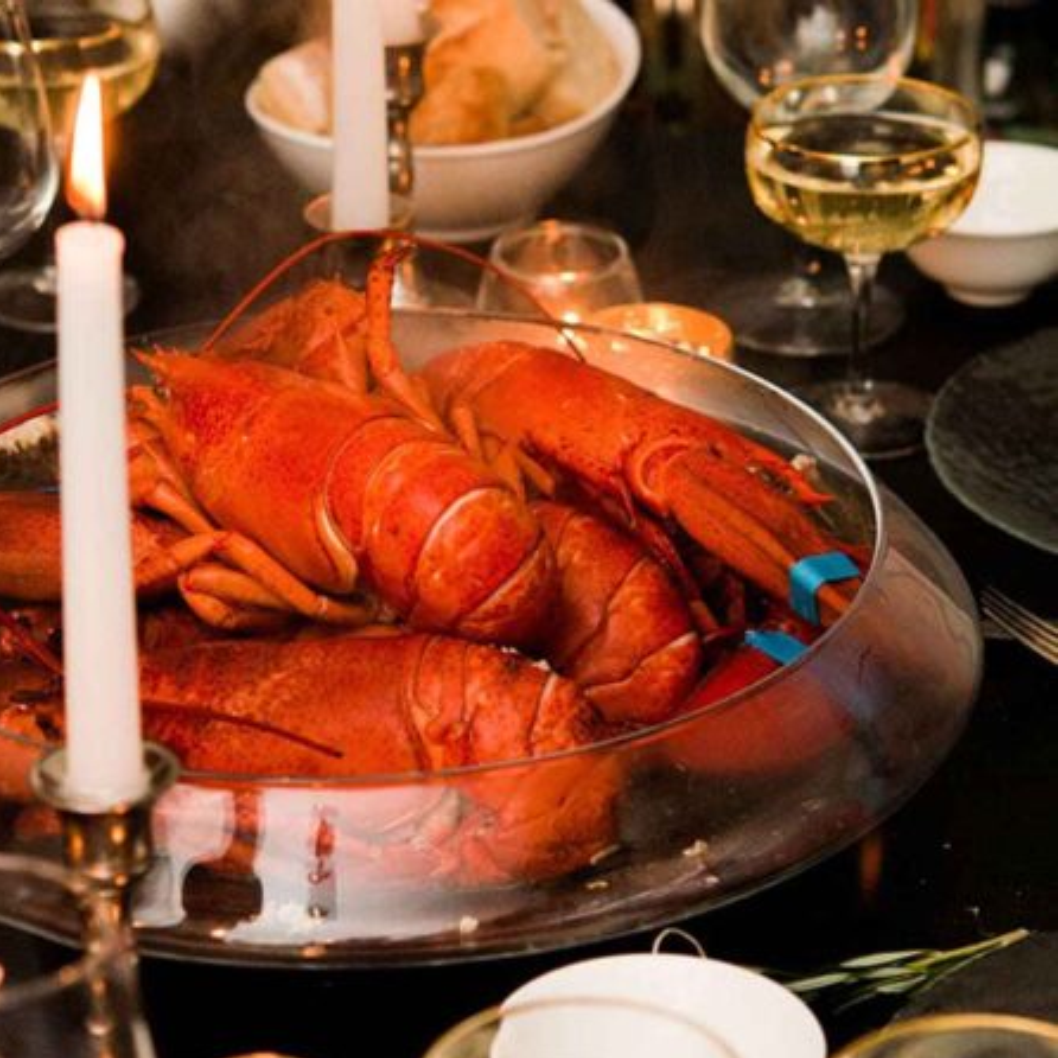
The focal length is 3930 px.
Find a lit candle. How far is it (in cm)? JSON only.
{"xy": [93, 482], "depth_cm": 114.0}
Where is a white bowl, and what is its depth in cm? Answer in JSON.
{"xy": [717, 1009], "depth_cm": 135.9}
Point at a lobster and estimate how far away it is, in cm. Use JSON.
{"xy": [364, 738], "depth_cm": 147.4}
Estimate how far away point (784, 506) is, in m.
1.602
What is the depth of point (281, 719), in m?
1.476
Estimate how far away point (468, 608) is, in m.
1.549
